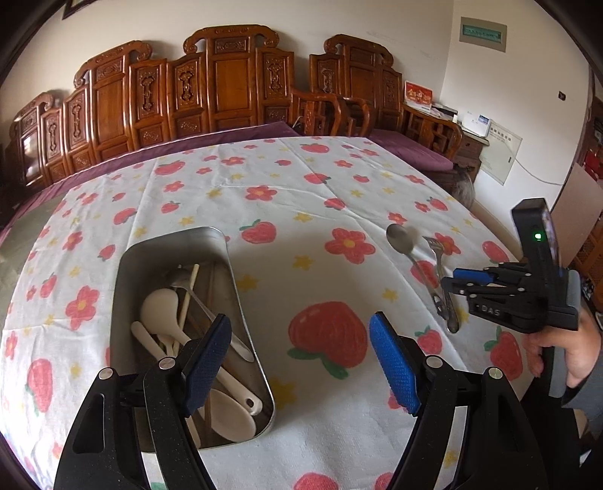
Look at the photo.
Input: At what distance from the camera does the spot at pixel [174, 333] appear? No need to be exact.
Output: I'd say 0.18 m.
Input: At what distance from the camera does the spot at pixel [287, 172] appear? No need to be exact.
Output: I'd say 0.46 m.
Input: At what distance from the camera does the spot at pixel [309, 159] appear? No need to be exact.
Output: I'd say 0.52 m.
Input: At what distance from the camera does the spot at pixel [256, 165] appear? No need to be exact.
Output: I'd say 0.47 m.
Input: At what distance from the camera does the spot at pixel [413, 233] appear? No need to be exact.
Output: I'd say 0.35 m.
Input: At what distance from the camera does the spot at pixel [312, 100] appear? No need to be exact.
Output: I'd say 0.86 m.
